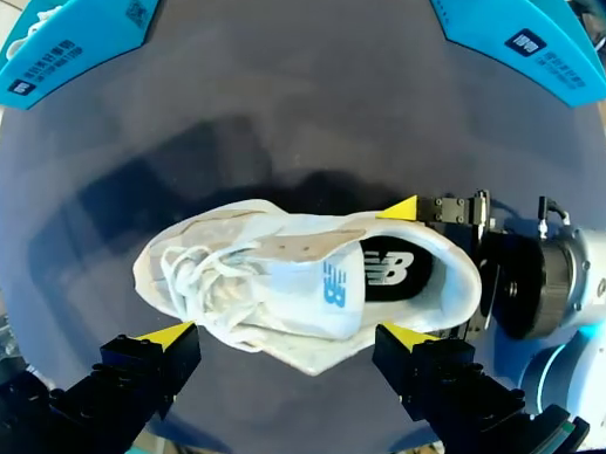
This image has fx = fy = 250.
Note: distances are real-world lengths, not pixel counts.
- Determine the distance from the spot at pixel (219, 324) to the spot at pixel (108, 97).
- Approximately 12.7in.
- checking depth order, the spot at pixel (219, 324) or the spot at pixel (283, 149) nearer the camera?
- The spot at pixel (219, 324).
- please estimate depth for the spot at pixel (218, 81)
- Approximately 8.8in.
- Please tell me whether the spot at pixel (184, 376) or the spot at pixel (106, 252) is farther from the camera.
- The spot at pixel (106, 252).
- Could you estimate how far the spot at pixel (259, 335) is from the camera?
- Approximately 5.8in.
